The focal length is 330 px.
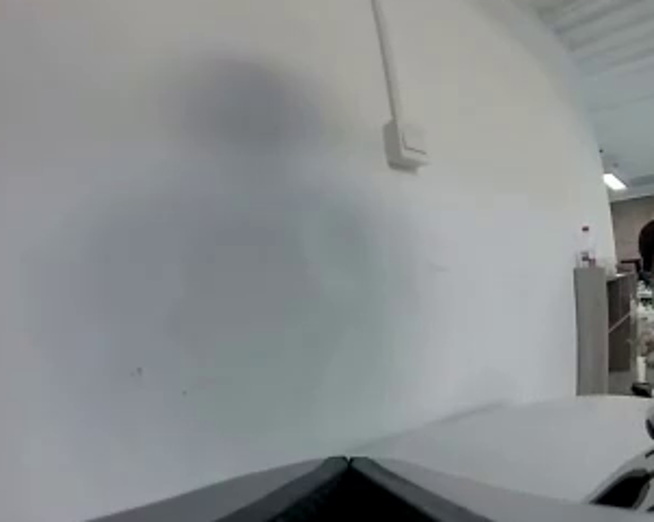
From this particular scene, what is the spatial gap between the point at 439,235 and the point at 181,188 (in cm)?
52.7

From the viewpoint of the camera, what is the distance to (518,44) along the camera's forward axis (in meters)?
1.175

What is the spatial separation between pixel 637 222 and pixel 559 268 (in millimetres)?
5307

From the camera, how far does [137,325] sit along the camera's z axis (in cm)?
38.9

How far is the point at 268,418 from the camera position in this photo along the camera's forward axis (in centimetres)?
45.8

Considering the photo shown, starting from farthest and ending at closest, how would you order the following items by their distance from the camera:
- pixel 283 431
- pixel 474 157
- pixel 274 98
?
pixel 474 157
pixel 274 98
pixel 283 431

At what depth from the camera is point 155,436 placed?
0.374 m

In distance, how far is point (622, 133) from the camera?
9.630 feet

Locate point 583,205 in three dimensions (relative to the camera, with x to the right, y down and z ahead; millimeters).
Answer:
(1231, -300, 1334)

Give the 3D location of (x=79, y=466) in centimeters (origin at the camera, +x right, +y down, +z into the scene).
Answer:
(-32.3, 25.2, 31.6)

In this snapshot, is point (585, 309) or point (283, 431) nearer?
point (283, 431)

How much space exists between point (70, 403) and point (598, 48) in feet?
10.486

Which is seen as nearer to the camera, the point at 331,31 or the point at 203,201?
the point at 203,201

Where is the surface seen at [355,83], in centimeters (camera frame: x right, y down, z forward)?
(5.4, -36.1, 63.3)

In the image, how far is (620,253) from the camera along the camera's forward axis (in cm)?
430.5

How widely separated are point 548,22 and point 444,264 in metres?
2.075

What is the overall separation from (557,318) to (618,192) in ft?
17.339

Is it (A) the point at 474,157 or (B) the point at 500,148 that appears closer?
(A) the point at 474,157

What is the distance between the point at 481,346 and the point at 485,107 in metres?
0.711

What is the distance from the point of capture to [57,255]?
1.144 ft

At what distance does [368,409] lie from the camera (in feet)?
1.809

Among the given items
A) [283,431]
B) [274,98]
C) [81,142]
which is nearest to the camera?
[81,142]

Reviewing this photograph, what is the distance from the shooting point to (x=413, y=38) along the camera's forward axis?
76.3cm
